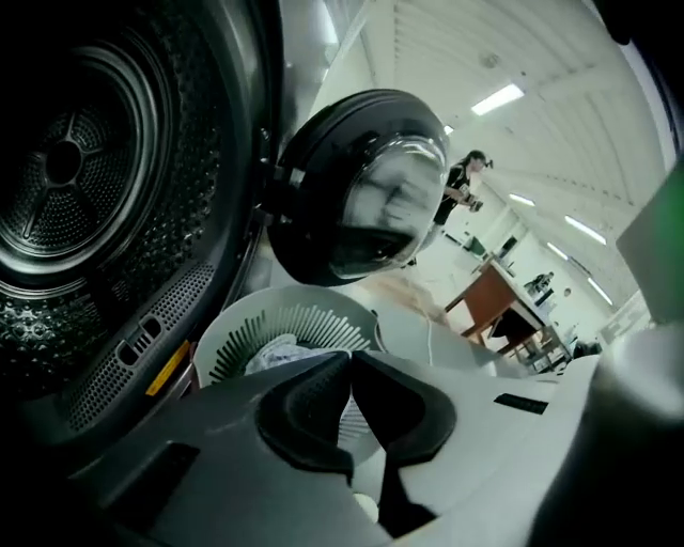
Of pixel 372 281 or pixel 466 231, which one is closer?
pixel 372 281

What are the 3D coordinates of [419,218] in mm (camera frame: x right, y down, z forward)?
(186, -138, 381)

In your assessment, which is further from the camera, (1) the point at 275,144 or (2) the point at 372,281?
(2) the point at 372,281

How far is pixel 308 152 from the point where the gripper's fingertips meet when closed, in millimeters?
214

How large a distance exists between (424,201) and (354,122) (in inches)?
9.97

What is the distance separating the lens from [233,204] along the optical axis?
180 millimetres

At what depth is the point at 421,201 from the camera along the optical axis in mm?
333

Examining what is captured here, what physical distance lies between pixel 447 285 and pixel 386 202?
2.215 metres

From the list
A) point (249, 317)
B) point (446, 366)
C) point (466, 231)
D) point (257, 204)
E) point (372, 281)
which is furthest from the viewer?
point (466, 231)

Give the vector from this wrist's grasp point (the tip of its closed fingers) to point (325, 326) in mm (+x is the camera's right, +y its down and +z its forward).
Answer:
(-64, 92, 310)

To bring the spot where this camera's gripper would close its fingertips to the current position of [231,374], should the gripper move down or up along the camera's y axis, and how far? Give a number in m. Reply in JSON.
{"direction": "down", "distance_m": 0.176}

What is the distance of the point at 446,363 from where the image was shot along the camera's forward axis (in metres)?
0.688

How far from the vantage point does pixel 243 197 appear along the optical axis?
182mm

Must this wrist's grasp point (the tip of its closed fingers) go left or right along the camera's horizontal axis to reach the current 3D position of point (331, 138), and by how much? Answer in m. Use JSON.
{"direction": "left", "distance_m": 0.025}

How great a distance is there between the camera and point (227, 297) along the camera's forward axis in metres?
0.244

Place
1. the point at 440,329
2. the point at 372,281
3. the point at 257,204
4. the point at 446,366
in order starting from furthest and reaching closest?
the point at 372,281
the point at 440,329
the point at 446,366
the point at 257,204

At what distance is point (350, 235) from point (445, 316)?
1305mm

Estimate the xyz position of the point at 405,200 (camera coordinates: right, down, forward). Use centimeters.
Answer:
(11.8, -14.4, 29.6)

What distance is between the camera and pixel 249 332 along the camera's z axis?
320 mm

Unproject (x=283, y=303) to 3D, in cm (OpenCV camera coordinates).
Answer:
(-13.9, 7.0, 34.3)

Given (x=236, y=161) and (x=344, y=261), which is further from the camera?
(x=344, y=261)

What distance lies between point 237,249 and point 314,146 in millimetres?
187

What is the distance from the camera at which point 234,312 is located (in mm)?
244

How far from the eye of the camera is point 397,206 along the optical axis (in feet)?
0.965

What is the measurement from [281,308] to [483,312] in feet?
3.955

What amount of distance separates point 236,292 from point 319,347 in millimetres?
300

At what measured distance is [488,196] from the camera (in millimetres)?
4273
